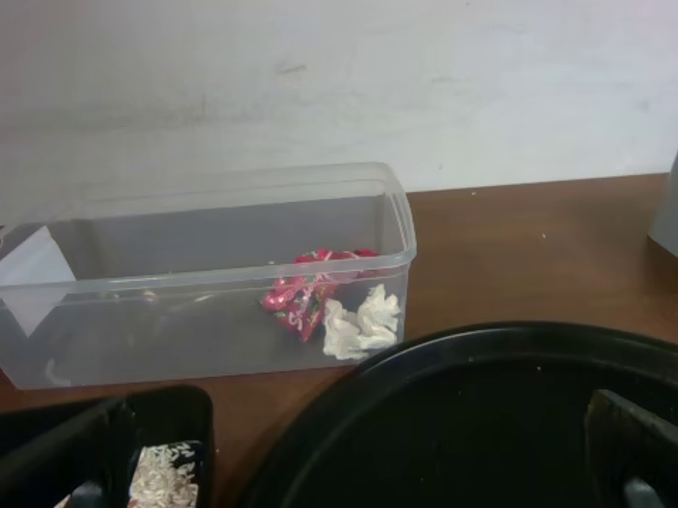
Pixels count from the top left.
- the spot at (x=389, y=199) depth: 389 mm.
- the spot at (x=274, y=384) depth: 335 mm.
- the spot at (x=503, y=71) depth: 550 mm.
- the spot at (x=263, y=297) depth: 297 mm.
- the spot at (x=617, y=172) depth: 616 mm.
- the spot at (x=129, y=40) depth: 524 mm.
